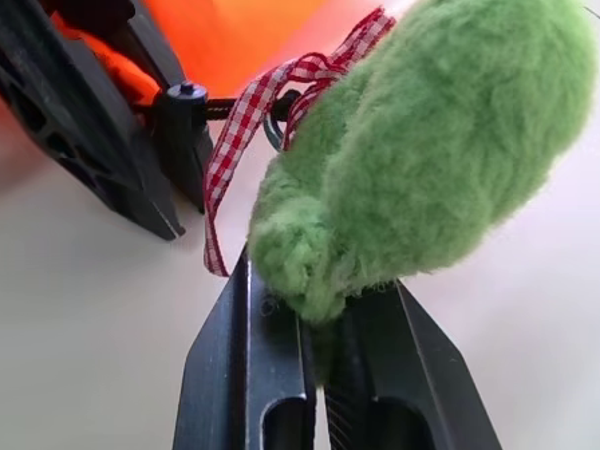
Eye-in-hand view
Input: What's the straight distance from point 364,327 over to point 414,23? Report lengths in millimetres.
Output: about 37 mm
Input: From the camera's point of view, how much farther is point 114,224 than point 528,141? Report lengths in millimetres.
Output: about 75 mm
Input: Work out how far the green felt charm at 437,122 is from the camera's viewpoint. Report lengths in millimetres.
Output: about 60 mm
